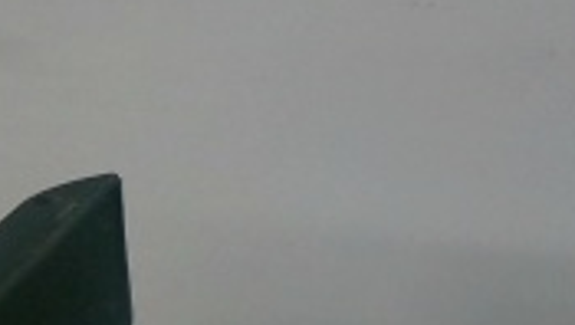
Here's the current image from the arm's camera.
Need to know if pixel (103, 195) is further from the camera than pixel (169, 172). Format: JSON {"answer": false}
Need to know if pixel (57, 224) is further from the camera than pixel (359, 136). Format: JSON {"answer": false}
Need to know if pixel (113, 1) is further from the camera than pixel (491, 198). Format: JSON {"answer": true}
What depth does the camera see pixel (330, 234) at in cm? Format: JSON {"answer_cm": 20.2}
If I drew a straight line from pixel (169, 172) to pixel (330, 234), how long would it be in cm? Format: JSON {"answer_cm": 5.9}
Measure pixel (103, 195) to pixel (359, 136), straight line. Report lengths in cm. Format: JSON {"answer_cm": 13.9}
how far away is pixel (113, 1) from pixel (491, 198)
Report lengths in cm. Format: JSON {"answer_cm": 17.1}
